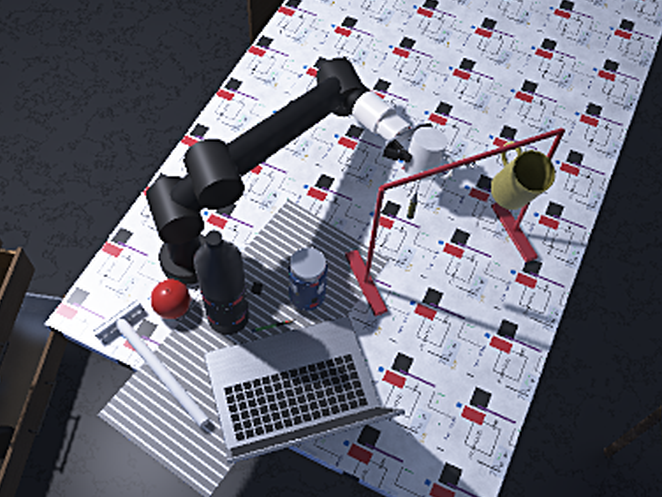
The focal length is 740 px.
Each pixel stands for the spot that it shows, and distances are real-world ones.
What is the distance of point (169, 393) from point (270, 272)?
336mm

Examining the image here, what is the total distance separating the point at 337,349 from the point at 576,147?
80.2 cm

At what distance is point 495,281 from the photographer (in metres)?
1.608

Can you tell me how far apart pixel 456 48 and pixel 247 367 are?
1.041 m

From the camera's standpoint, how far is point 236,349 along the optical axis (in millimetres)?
1484

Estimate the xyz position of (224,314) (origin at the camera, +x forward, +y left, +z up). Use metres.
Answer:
(1.430, 0.208, -0.129)

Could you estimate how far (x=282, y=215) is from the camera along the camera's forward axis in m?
1.669

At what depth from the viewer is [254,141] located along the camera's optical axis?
1.428m

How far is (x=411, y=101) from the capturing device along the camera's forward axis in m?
1.865

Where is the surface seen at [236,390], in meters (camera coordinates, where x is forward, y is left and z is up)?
(1.439, 0.186, -0.279)

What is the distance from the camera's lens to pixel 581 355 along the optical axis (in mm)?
2492

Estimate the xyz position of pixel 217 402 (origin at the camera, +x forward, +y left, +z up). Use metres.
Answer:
(1.425, 0.222, -0.301)

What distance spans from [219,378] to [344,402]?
0.828 ft

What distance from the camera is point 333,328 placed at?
1517 millimetres

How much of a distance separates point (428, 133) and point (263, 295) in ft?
1.612

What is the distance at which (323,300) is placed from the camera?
5.069 feet

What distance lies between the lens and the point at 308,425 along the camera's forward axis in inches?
55.49
